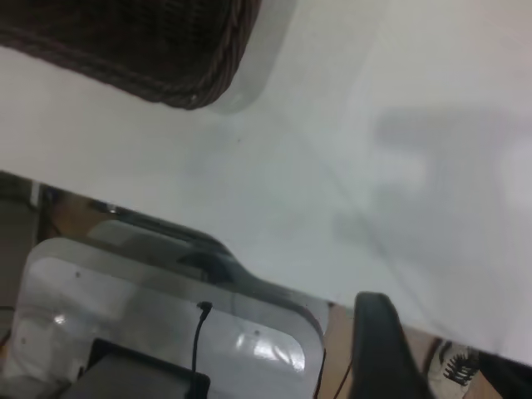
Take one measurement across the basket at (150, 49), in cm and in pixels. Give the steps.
Real size ≈ 14.2 cm
Opposite edges: (29, 54), (243, 54)
Apparent size = 243 - 29 = 214 px
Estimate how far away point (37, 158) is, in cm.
44.8
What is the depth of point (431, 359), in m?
1.232
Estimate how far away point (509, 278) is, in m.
0.392
